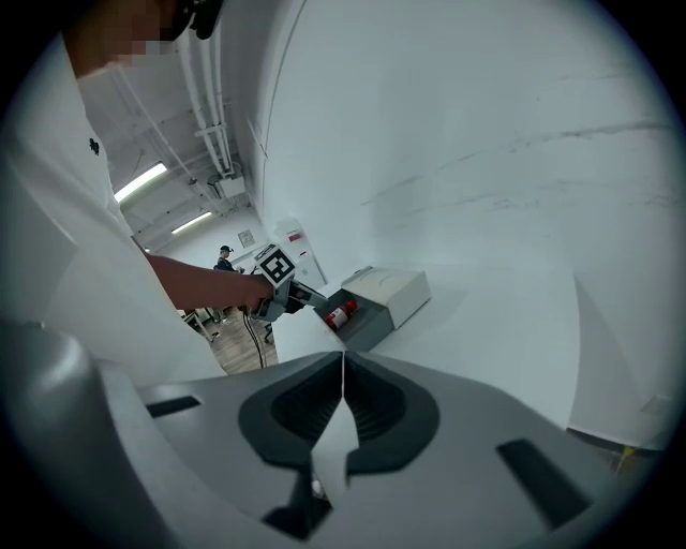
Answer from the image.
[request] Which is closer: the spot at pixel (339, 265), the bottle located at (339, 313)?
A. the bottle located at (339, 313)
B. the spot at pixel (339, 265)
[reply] A
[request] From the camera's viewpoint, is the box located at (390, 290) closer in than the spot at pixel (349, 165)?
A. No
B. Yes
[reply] B
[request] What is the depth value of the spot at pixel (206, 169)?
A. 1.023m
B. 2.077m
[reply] B
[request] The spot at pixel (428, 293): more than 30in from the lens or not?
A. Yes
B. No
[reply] B
